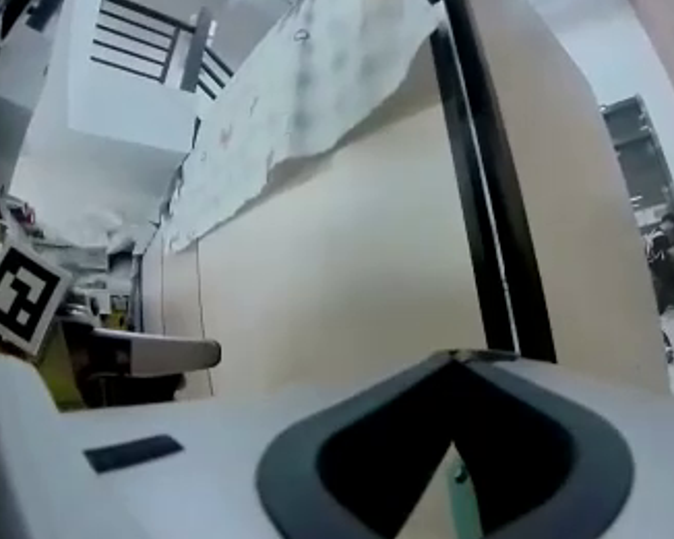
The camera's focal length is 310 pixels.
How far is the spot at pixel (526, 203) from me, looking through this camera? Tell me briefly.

It's about 25.4 centimeters away.

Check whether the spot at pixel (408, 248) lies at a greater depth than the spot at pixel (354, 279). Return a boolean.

false

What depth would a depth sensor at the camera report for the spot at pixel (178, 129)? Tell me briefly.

Close to 247.5 centimeters.

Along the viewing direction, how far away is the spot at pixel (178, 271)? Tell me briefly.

The spot at pixel (178, 271) sits about 120.9 centimeters away.

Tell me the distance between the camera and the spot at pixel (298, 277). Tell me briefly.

Its depth is about 49.5 centimeters.

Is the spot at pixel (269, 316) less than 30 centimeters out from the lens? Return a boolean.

false

